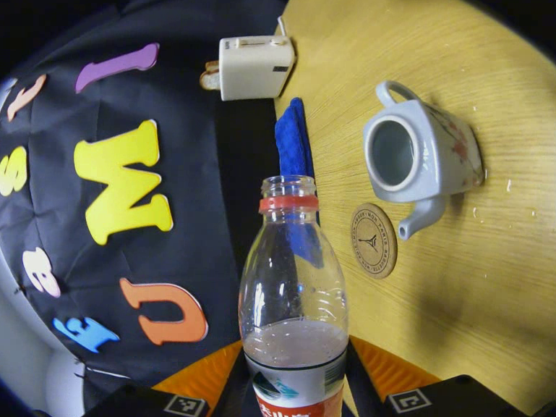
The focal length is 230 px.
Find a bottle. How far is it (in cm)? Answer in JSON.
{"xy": [291, 292], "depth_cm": 9.3}
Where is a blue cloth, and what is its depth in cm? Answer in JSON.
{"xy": [304, 232], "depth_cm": 10.0}
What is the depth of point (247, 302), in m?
0.10
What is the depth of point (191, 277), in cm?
60.9
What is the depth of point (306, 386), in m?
0.09
